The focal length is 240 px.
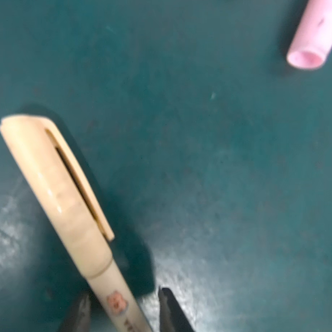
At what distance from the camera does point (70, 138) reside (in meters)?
0.09

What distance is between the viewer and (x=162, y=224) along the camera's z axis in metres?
0.10

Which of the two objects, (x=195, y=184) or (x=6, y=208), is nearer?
(x=6, y=208)

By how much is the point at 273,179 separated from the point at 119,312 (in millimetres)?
83

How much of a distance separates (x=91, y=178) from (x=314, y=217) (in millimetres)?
104

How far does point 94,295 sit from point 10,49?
93 mm

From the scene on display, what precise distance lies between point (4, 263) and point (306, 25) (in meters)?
0.14

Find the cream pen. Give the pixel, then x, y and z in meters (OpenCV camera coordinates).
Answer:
[120,305], at (-0.017, 0.048, 0.087)

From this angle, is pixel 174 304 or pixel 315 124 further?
pixel 315 124

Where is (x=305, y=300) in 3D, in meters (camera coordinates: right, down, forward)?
(0.064, 0.060, 0.130)

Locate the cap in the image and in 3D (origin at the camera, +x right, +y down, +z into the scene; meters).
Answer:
(60, 187), at (-0.036, 0.007, 0.077)

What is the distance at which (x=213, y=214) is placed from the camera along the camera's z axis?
10.9 centimetres

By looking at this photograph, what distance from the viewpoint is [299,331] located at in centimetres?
13.0

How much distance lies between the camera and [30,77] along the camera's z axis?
81 millimetres

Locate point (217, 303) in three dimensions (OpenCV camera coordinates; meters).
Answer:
(0.022, 0.057, 0.114)

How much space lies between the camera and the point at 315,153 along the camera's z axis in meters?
0.12

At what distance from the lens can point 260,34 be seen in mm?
109

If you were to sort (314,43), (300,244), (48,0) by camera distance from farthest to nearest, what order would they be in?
(300,244), (314,43), (48,0)

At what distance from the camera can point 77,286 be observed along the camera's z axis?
92 mm
